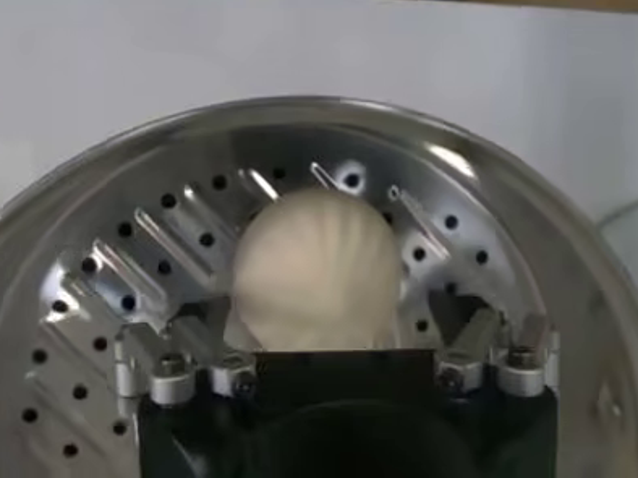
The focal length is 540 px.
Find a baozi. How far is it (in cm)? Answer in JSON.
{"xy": [318, 271], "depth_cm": 20.7}
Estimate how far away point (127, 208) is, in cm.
24.1
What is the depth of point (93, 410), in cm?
24.9
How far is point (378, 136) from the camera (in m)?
0.255
